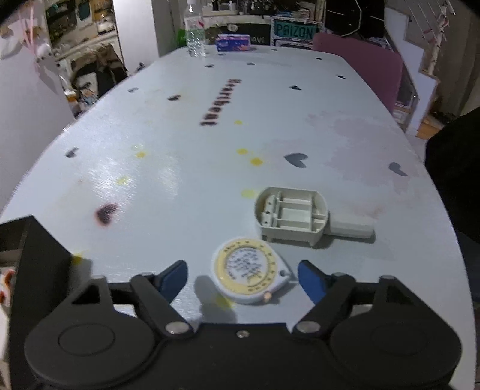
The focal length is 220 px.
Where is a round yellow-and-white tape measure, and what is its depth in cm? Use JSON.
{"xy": [250, 273], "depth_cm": 15.3}
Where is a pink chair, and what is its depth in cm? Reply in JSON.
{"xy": [360, 63], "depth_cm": 117.9}
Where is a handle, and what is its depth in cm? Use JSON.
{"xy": [351, 226], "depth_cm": 17.5}
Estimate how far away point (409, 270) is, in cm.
16.4
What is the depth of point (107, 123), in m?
0.341
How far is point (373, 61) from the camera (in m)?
1.142
